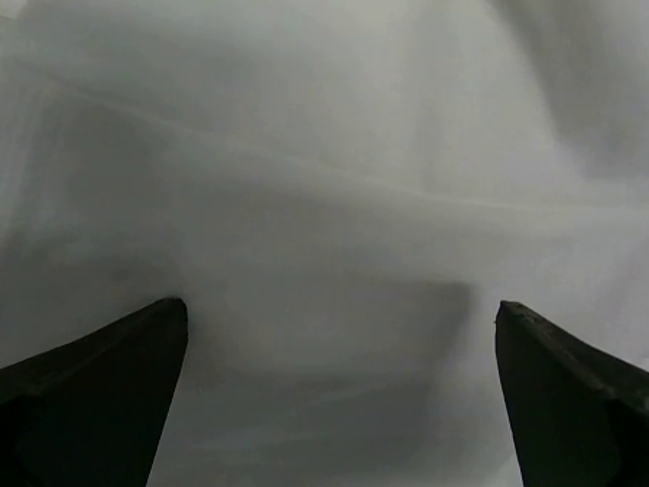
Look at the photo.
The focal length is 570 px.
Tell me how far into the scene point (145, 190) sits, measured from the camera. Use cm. 14.3 cm.
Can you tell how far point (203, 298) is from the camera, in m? 0.155 m.
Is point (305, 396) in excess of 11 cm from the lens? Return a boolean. True
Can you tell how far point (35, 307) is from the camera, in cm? 14.6 cm.
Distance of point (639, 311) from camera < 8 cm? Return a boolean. False
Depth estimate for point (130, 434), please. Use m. 0.121 m.
